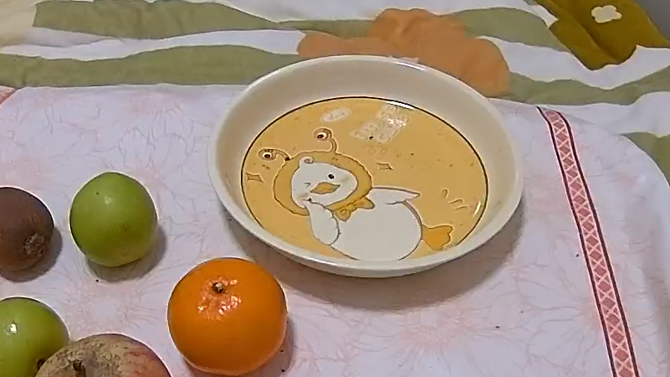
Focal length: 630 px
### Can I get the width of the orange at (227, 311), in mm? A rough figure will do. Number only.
59

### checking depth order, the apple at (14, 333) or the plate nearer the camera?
apple

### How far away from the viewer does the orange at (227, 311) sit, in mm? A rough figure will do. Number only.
295

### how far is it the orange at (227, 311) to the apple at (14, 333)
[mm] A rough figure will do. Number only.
110

